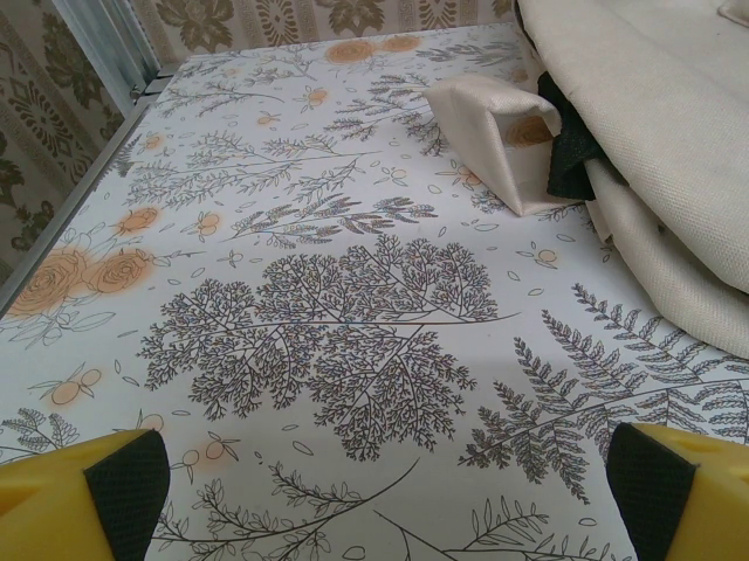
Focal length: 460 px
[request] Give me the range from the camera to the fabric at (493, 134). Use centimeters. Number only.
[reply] 19.0
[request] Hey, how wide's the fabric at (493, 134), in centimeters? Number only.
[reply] 4.6
